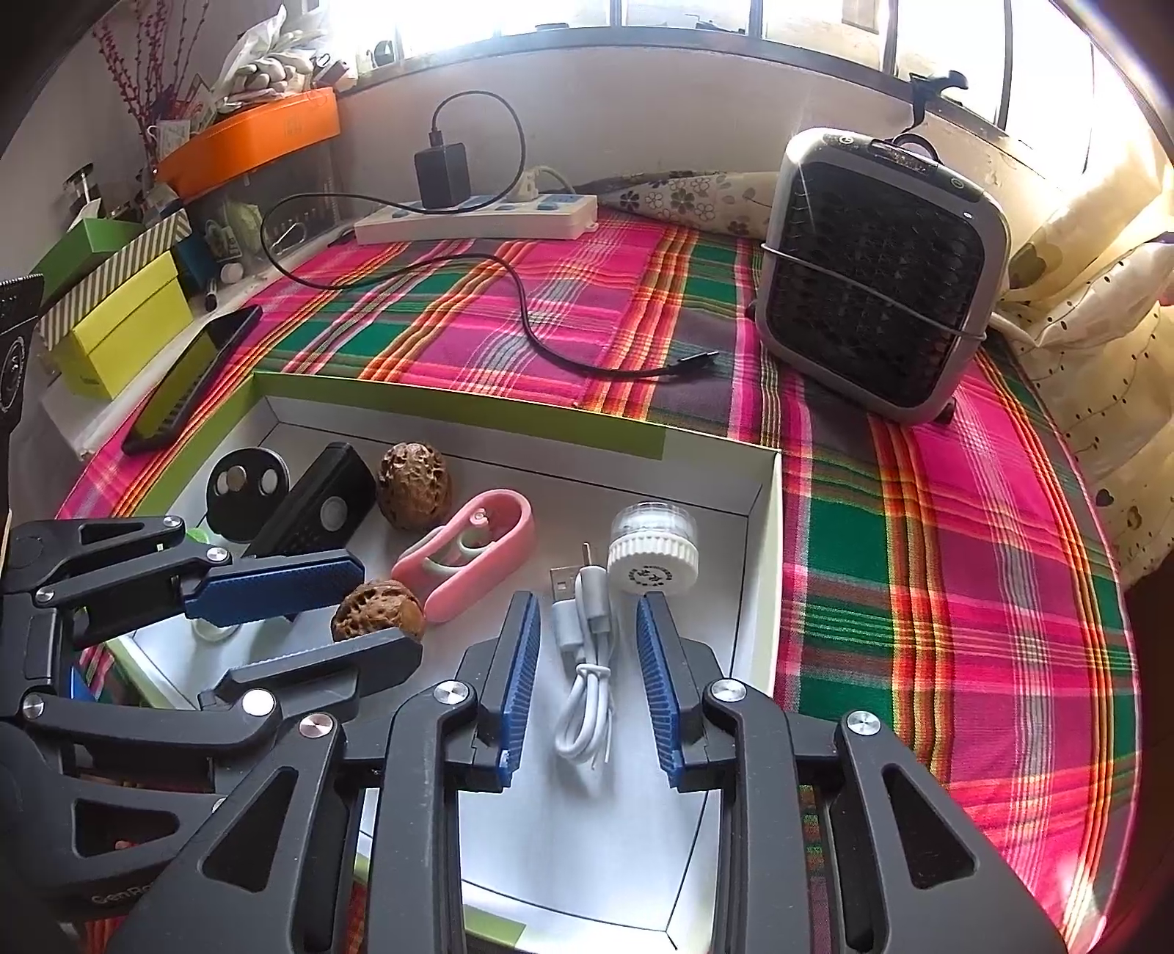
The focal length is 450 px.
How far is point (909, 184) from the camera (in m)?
0.114
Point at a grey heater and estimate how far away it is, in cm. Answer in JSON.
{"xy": [886, 249], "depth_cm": 14.1}
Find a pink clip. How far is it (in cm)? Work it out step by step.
Position in the image: (491, 531)
Edges: (447, 523), (496, 586)
Size in the image = √((496 − 447)² + (586 − 523)²) = 80 px
True size ≈ 2.5 cm
Depth = focal length × true size / size in the image = 450 × 2.5 / 80 = 14.1 cm
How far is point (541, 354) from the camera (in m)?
0.227
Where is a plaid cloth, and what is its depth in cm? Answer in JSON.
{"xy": [952, 594], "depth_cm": 13.4}
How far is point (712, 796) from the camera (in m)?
0.099
